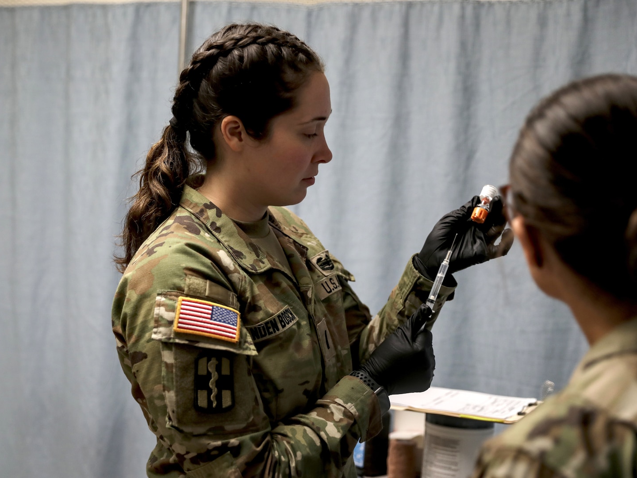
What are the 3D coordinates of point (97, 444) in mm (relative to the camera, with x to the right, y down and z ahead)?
(-770, 716, 2190)

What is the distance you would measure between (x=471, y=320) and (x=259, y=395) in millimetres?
1056

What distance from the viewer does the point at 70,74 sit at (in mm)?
2213

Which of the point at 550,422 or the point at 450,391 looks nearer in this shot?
the point at 550,422

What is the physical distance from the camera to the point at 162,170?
112cm

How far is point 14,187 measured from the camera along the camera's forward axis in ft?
7.48

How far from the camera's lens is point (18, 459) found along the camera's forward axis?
2283mm

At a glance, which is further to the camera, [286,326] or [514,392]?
[514,392]

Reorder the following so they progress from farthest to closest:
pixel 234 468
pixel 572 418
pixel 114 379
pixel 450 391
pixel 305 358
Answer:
pixel 114 379, pixel 450 391, pixel 305 358, pixel 234 468, pixel 572 418

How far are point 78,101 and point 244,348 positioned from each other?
5.33 ft

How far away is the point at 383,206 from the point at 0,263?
4.67 ft

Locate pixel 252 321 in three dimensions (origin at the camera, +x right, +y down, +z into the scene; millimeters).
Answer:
(-104, 129, 989)

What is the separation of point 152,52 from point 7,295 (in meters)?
1.03

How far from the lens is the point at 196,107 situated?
43.1 inches

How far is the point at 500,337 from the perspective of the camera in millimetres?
1859

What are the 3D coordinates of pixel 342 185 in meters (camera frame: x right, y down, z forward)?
(0.08, -0.17, 2.02)

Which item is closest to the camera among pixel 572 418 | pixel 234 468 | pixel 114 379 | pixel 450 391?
pixel 572 418

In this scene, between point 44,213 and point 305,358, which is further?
point 44,213

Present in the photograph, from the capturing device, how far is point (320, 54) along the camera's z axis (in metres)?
2.02

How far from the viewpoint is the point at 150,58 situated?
216 cm

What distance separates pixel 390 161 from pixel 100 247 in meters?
1.05

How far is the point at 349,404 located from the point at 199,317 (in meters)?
0.30

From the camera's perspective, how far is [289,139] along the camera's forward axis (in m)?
1.06
